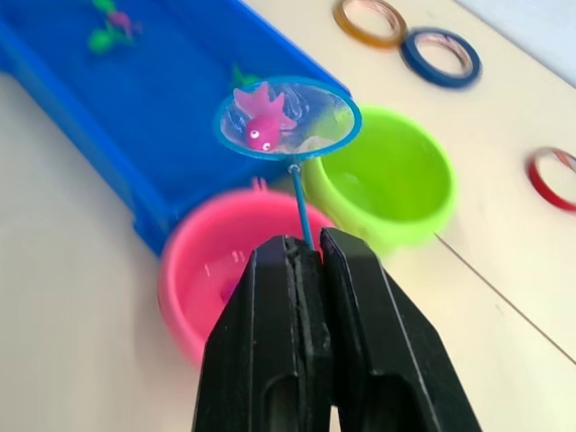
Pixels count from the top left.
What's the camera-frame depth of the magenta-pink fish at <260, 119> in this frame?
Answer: ~20.9 cm.
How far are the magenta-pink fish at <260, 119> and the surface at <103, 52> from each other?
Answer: ~24.0 cm.
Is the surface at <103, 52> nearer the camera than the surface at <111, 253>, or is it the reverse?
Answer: The surface at <111, 253>.
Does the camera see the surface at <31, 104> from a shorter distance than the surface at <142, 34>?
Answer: Yes.
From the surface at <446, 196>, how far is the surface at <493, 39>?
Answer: ~41.7 cm.
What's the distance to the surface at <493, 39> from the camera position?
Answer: ~57.7 cm.
